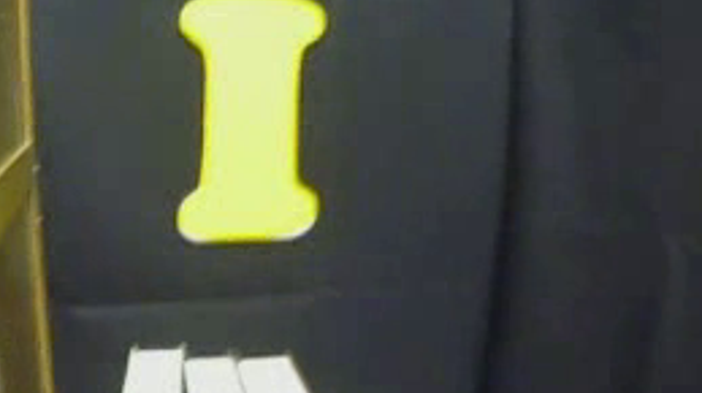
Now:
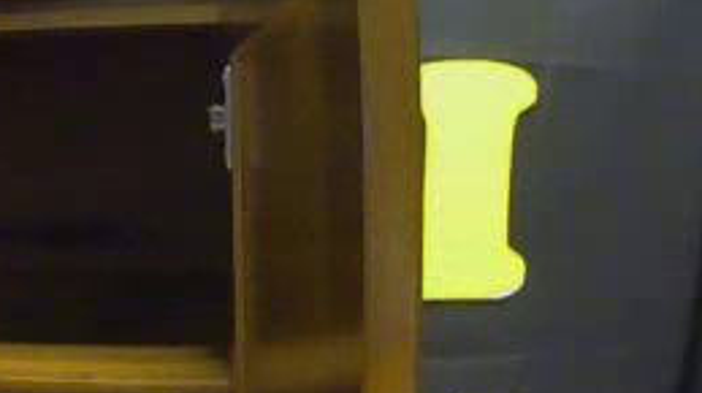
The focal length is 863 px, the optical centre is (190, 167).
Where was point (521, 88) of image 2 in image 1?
[309, 19]
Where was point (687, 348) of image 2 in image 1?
[493, 289]
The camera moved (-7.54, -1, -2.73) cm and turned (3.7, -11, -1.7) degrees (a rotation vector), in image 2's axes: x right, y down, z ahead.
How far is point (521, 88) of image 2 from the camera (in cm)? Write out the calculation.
Match in image 1: (309, 19)
Lens distortion: too large to triangulate
Depth ≈ 103.4 cm
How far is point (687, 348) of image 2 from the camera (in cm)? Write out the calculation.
Match in image 1: (493, 289)
Lens distortion: too large to triangulate
Depth ≈ 106.3 cm
